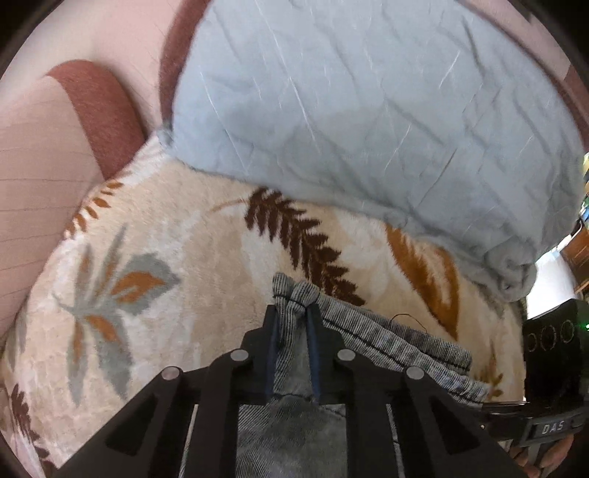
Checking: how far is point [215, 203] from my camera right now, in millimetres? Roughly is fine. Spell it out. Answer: two hundred thirty-two millimetres
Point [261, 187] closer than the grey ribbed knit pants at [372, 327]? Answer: no
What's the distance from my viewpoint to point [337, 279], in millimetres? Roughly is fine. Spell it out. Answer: two hundred seven millimetres
